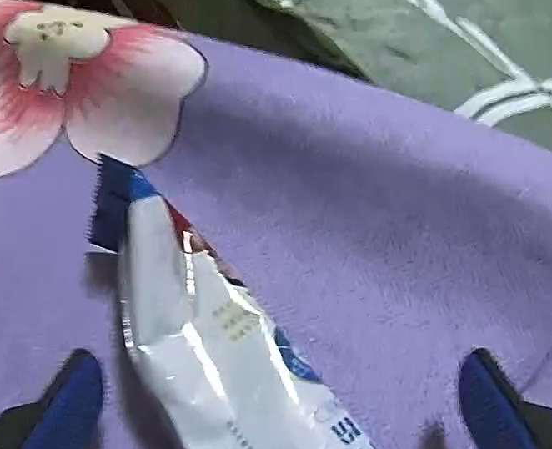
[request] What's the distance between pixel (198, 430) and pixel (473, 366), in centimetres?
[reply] Somewhere around 6.4 centimetres.
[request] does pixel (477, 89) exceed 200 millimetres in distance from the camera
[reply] Yes
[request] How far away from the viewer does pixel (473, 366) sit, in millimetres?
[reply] That's 107 millimetres.
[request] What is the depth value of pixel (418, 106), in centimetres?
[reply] About 16.7 centimetres.
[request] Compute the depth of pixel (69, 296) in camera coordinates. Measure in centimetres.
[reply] 14.8 centimetres, roughly.
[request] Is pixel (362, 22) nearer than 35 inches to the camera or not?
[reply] Yes
